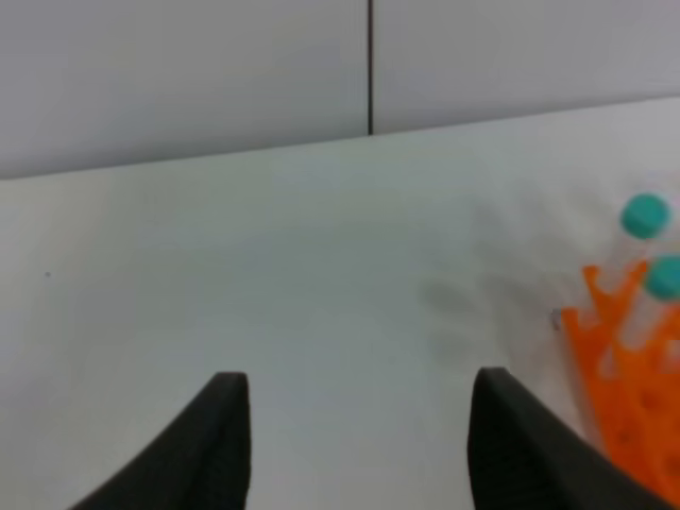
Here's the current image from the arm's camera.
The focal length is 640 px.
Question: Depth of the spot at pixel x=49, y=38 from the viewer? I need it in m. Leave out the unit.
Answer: 0.443

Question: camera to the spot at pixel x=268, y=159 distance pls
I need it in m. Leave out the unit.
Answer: 0.468

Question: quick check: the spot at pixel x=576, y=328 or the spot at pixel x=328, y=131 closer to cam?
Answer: spot at pixel x=576, y=328

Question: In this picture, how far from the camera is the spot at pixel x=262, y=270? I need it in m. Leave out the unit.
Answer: 0.406

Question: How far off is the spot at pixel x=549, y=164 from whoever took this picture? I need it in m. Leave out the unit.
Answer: 0.466

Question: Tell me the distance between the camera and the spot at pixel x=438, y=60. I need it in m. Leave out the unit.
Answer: 0.477

